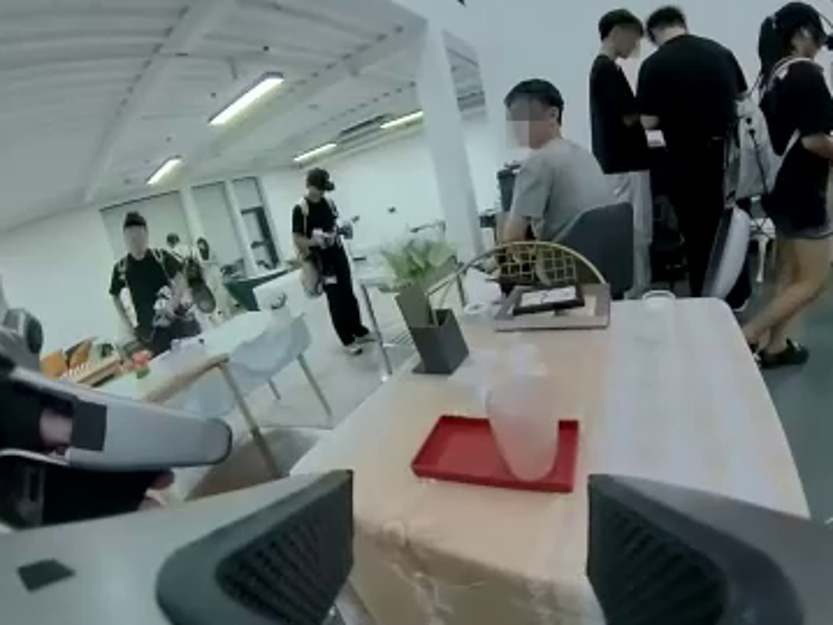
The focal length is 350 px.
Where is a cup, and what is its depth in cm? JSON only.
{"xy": [525, 426], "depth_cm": 34.9}
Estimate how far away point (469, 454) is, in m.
0.420
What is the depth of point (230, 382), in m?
0.873
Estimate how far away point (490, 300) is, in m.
1.113
